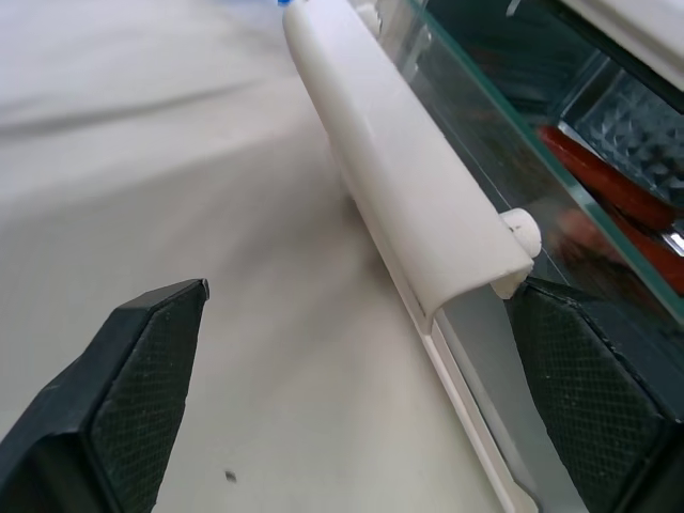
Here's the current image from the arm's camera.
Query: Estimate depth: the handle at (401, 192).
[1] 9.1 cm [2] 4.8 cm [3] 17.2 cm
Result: 1
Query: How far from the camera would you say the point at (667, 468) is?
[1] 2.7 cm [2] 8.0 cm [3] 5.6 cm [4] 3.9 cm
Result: 3
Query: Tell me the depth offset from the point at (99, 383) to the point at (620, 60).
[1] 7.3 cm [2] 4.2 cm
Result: 1
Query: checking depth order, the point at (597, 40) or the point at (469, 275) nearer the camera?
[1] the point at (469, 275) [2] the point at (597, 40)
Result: 1
